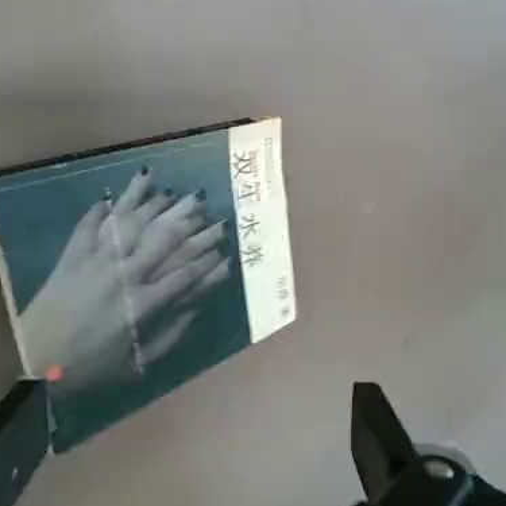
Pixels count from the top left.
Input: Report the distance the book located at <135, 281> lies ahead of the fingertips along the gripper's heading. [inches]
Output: The book located at <135, 281>: 6 in.
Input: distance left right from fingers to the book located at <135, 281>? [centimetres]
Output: My estimate is 5 cm to the left.
